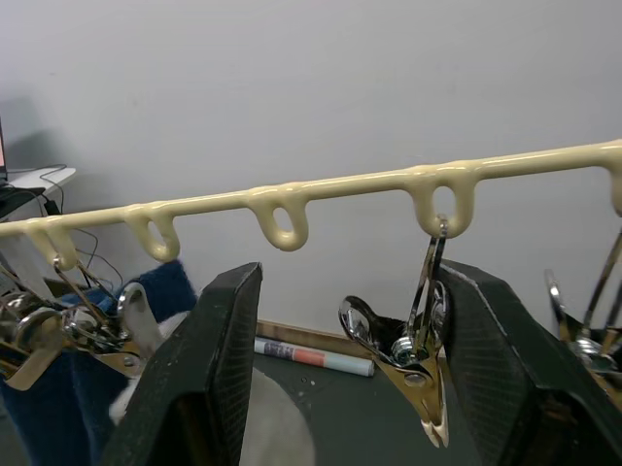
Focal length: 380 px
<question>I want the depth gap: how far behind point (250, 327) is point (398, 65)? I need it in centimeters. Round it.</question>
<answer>61 cm</answer>
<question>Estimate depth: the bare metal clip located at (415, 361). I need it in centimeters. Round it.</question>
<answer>9 cm</answer>
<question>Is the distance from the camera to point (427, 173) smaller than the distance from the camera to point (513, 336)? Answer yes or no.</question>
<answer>no</answer>
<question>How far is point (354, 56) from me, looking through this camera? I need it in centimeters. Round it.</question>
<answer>72 cm</answer>
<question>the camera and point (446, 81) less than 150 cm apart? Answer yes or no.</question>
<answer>yes</answer>
